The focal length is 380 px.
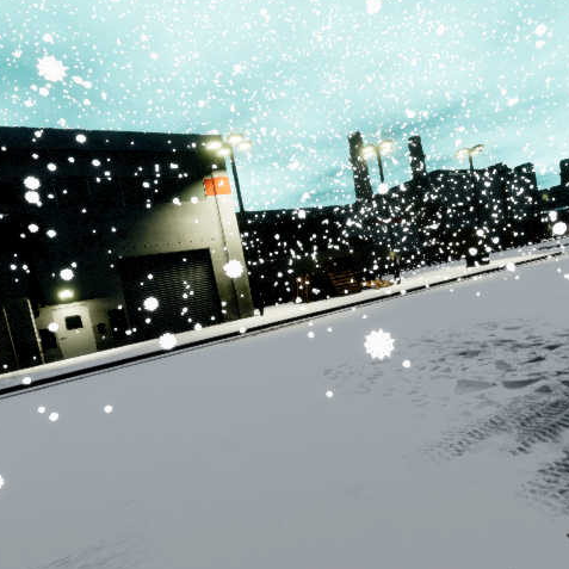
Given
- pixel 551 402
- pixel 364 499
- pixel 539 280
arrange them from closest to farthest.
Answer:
pixel 364 499
pixel 551 402
pixel 539 280

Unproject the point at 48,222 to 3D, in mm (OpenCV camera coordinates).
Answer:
(-11265, -2887, 19279)

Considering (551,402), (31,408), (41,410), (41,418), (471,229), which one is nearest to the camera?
(551,402)

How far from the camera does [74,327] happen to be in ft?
63.7

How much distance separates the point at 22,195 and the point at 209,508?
66.3 feet

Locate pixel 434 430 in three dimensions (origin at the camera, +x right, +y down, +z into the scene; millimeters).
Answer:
(1769, 1716, 4276)

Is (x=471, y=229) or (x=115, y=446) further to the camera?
(x=471, y=229)

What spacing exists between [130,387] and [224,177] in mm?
16083

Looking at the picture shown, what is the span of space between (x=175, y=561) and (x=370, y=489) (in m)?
1.74

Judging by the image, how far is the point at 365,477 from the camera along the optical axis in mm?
3587

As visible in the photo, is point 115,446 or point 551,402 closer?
point 551,402

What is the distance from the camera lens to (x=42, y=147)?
19.3m

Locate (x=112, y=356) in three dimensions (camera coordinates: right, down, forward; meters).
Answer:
(-7.01, 3.00, 15.97)

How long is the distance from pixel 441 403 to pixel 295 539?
298 cm

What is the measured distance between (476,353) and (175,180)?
64.2 feet

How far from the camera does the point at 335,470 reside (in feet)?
12.6

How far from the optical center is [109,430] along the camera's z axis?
269 inches

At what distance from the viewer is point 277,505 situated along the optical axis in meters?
3.42

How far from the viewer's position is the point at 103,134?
2056 cm

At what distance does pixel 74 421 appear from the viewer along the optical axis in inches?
309

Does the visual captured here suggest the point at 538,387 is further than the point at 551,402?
Yes

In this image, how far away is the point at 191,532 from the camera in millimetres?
3294

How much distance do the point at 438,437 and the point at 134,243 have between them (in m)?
19.8
